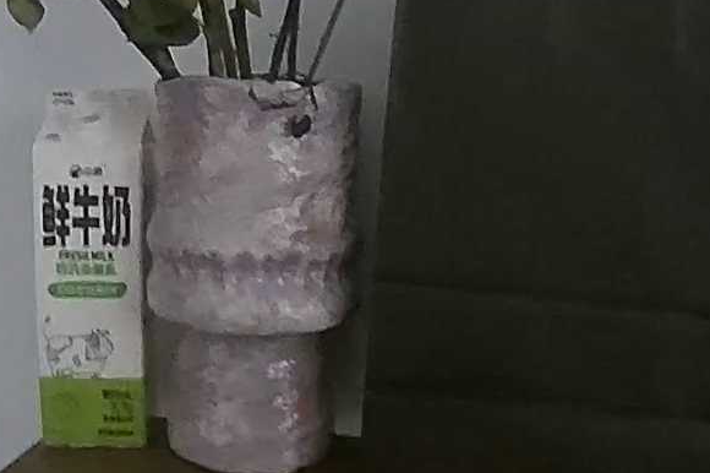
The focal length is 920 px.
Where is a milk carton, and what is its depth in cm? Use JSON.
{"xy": [92, 130], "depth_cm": 54.5}
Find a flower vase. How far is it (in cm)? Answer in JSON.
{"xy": [249, 235], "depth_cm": 51.1}
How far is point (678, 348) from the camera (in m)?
0.501
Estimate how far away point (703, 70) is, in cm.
46.5
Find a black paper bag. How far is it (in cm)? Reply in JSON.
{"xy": [602, 157], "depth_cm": 48.7}
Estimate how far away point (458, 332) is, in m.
0.520
